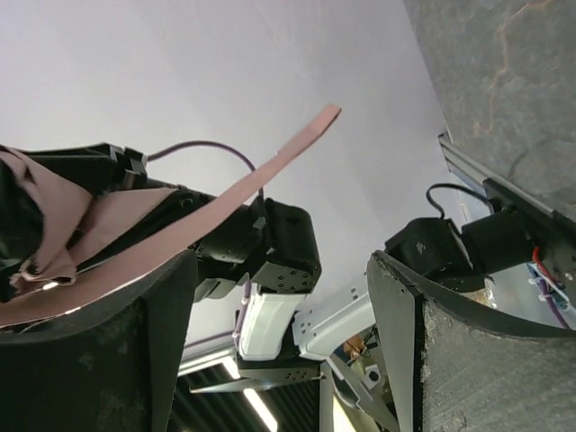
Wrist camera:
depth diff the spot at (553, 109) - the spot at (99, 217) (m) ... 0.057
farther of the spot at (158, 32) and the spot at (491, 126) ... spot at (158, 32)
the spot at (125, 291) distance from viewpoint (m) ... 0.100
depth at the spot at (335, 172) (m) ... 0.707
estimated depth of the spot at (371, 44) (m) ... 0.608
